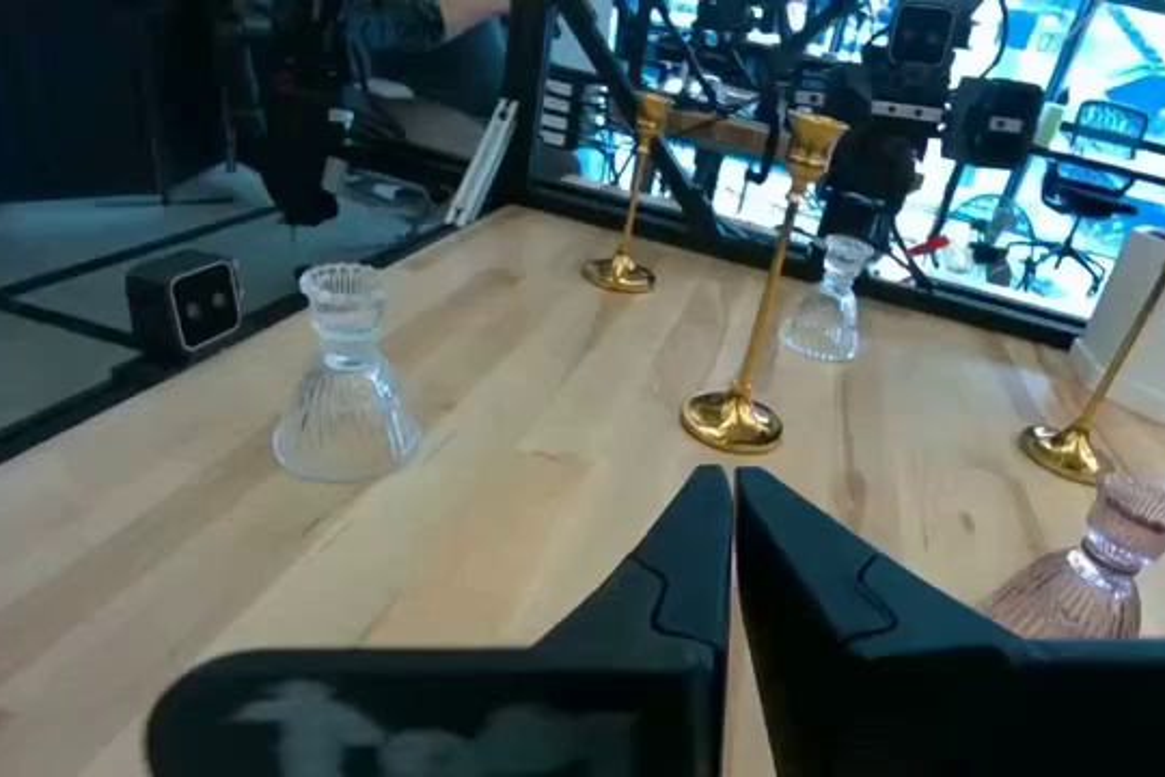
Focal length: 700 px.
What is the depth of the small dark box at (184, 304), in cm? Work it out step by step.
Physical size ≈ 5.3 cm
Opposite edges: (176, 254), (192, 352)
Apparent size = √((192 − 176)² + (352 − 254)²) = 99 px
Distance = focal length × physical size ÷ apparent size = 700 × 5.3 ÷ 99 = 37.5 cm
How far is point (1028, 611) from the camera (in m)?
0.328
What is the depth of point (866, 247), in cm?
55.9
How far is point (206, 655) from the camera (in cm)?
24.4
